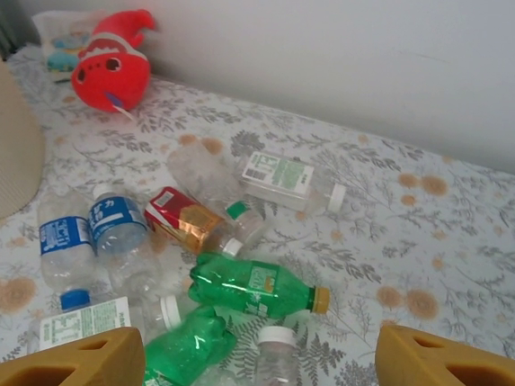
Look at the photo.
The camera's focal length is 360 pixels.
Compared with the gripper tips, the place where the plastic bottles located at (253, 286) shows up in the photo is higher.
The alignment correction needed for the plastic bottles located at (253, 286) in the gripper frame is 6 mm left and 168 mm down.
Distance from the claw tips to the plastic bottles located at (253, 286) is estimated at 296 mm.
